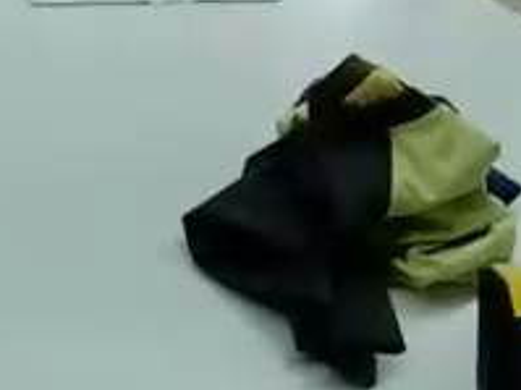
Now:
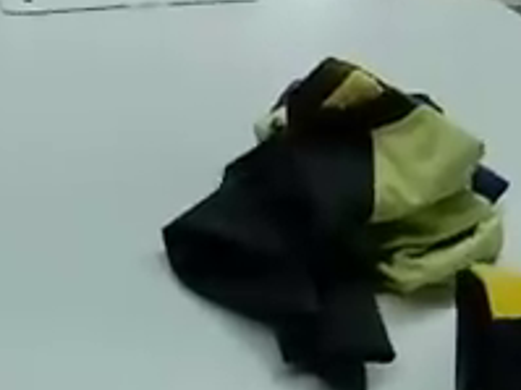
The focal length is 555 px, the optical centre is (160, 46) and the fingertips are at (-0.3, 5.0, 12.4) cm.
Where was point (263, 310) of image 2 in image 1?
[278, 299]
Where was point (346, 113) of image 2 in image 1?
[366, 110]
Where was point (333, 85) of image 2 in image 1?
[355, 82]
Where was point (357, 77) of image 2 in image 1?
[378, 75]
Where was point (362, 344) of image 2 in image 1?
[373, 335]
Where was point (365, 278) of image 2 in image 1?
[379, 272]
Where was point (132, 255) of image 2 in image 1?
[149, 245]
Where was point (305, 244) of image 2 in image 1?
[324, 239]
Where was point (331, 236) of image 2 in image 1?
[349, 231]
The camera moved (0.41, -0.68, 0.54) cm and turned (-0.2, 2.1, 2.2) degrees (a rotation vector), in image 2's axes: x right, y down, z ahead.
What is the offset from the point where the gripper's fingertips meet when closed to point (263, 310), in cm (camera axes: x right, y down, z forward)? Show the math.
In image 1: (278, 299)
Lens distortion: too large to triangulate
Depth ≈ 24.4 cm
Right of the camera ≈ 5.0 cm
Down from the camera ≈ 12.8 cm
From the fingertips = (right, down, depth) − fingertips = (5.0, 12.8, 24.4) − (-0.3, 5.0, 12.4) = (5.3, 7.8, 12.0) cm
Between the fingers? no
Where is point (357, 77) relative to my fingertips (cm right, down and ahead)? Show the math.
In image 1: (378, 75)
Lens distortion: too large to triangulate
Depth ≈ 29.6 cm
Right of the camera ≈ 11.0 cm
Down from the camera ≈ 1.7 cm
From the fingertips = (right, down, depth) − fingertips = (11.0, 1.7, 29.6) − (-0.3, 5.0, 12.4) = (11.3, -3.3, 17.2) cm
Between the fingers? no
